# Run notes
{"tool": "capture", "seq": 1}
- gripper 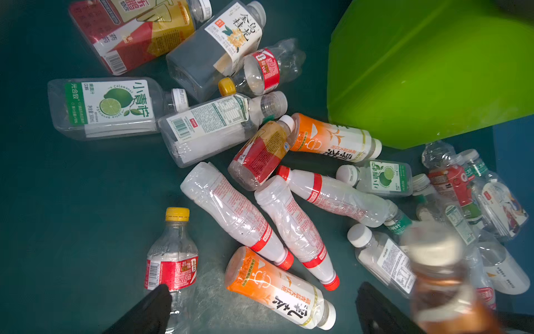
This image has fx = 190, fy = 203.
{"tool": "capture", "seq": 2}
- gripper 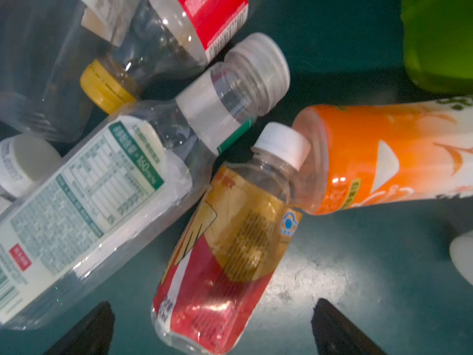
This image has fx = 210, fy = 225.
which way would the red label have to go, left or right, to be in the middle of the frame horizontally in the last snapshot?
right

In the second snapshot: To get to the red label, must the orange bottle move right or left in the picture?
left

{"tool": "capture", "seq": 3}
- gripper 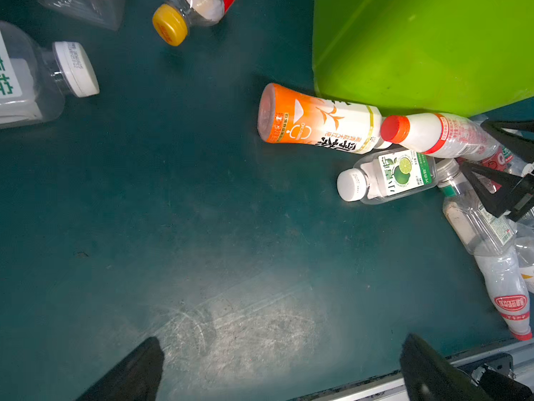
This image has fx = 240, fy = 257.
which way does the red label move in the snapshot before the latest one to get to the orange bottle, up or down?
up

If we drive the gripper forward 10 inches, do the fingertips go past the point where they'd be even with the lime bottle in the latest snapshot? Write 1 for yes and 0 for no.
1

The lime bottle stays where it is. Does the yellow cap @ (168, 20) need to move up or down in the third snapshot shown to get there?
down

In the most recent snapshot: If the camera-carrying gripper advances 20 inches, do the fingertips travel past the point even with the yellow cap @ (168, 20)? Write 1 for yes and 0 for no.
1

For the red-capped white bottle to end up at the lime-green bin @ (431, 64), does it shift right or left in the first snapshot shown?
right

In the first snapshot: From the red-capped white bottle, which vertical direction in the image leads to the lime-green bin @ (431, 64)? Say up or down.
up

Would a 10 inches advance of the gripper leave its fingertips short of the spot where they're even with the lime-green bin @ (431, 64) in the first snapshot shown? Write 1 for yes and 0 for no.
0

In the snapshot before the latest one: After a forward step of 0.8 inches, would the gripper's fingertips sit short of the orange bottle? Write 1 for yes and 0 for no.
1

